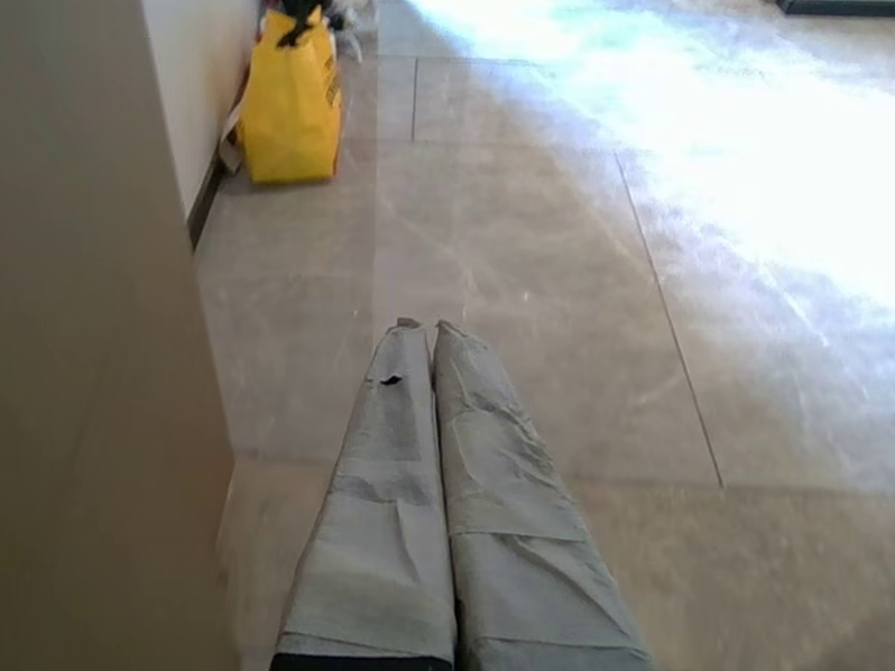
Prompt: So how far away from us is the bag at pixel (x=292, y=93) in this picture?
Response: Around 124.8 cm

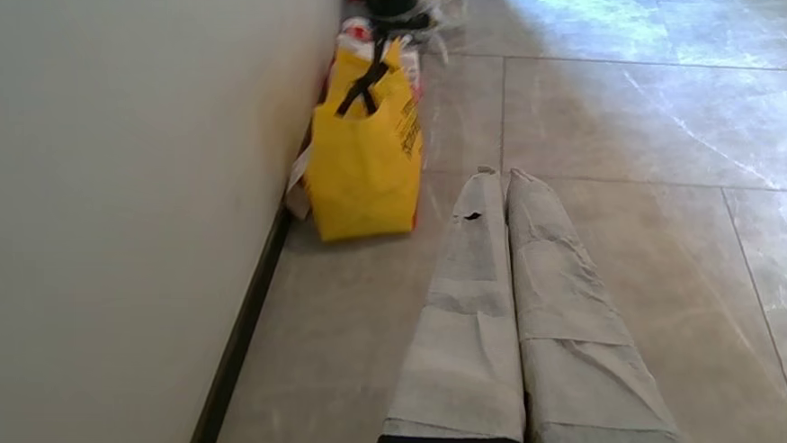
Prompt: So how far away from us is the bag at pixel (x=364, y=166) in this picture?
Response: Around 86.6 cm

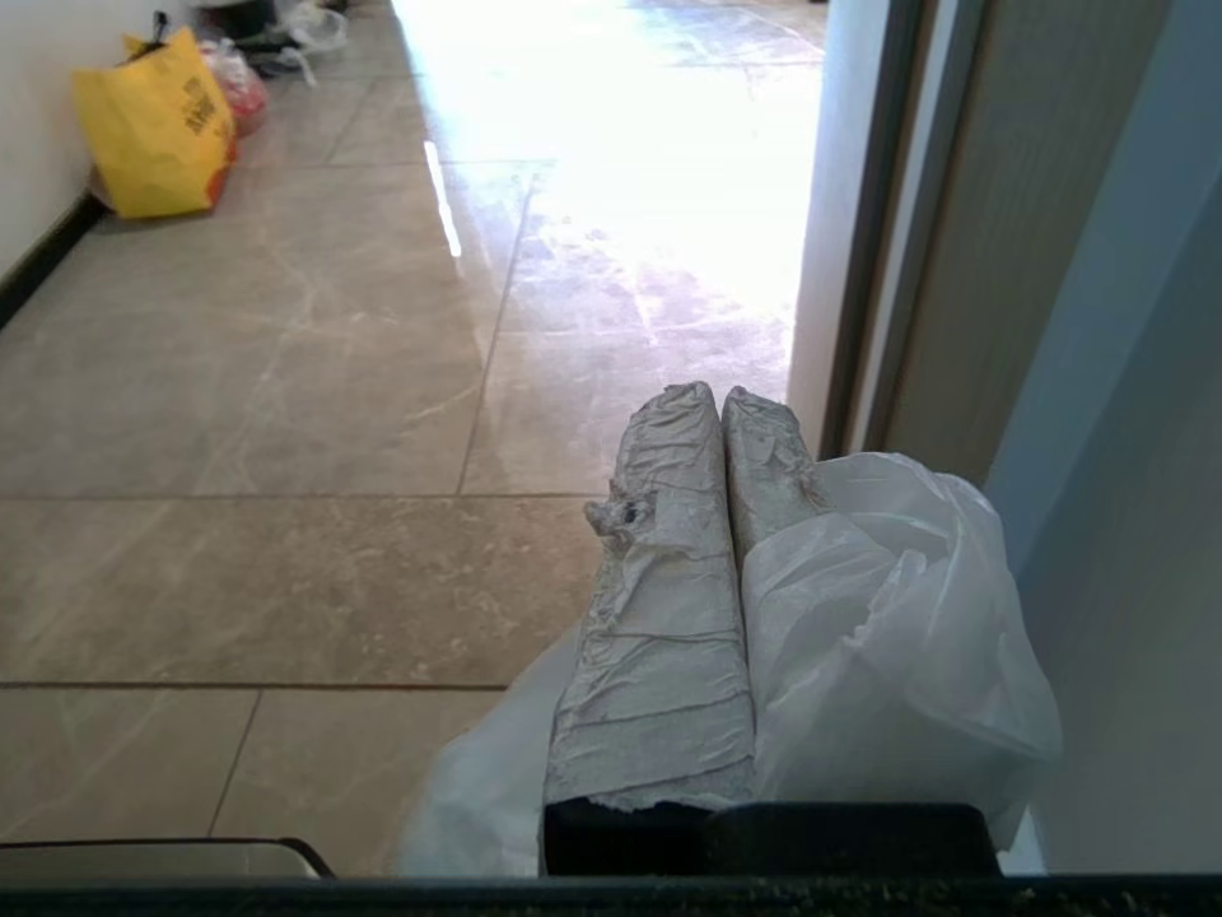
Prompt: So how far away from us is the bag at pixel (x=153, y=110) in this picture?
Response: Around 135.0 cm

